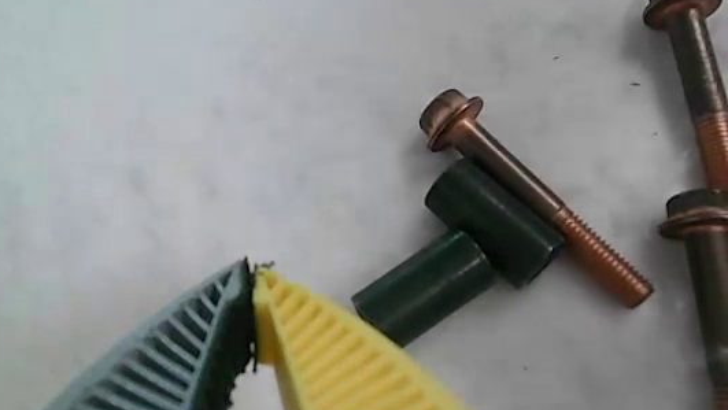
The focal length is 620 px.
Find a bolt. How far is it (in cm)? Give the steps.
Position in the image: (449, 124)
Edges: (433, 101), (636, 305)
Apparent span = √((636 - 433)² + (305 - 101)²) = 288 px
True span ≈ 7.9 cm
Distance from the camera = focal length · true span / apparent span = 620 · 7.9 / 288 = 17.0 cm
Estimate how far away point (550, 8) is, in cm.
21.0
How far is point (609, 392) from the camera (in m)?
0.16
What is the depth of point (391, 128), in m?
0.21
